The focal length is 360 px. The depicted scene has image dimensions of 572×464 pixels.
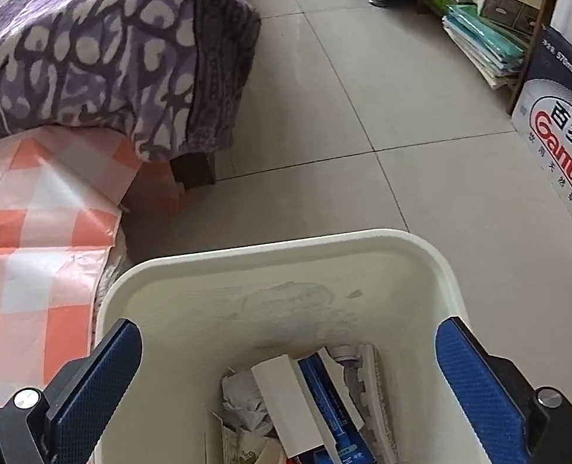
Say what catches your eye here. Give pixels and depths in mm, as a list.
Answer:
- white square plastic bin (444, 285): 201 mm

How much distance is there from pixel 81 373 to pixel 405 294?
0.723 ft

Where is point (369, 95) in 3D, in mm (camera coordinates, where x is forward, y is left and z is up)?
(684, -168, 275)

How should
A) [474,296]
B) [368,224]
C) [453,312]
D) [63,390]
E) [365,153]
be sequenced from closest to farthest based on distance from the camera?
[63,390] → [453,312] → [474,296] → [368,224] → [365,153]

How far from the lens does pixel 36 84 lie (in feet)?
1.092

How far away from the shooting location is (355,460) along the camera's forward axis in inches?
12.39

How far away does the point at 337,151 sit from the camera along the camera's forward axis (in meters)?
0.611

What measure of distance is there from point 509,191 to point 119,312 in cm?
59.8

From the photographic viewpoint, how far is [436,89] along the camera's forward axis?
684 millimetres

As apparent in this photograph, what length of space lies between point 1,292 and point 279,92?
63.2cm

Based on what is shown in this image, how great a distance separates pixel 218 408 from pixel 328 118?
1.722ft

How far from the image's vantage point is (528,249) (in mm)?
478

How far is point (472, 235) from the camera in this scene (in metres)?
0.504

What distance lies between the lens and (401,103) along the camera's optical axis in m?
0.664

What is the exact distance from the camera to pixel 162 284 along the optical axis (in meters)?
0.230

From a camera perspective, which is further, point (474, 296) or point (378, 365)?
point (474, 296)

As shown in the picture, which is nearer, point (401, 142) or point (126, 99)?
point (126, 99)

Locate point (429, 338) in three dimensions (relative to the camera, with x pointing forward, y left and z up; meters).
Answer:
(0.226, -0.097, -0.073)
